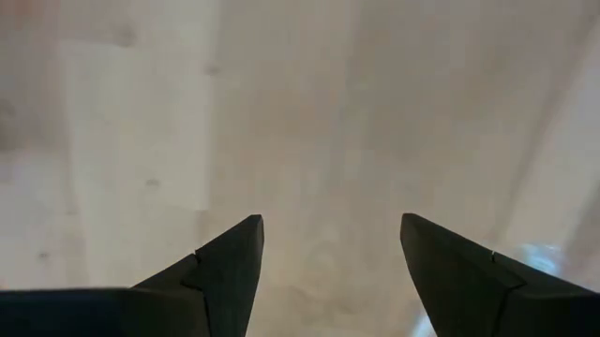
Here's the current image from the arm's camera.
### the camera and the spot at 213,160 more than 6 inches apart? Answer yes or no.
yes

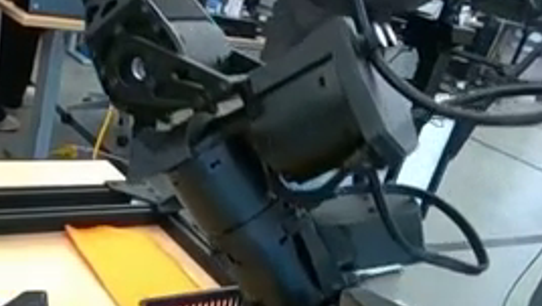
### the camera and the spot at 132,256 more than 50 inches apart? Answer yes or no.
no

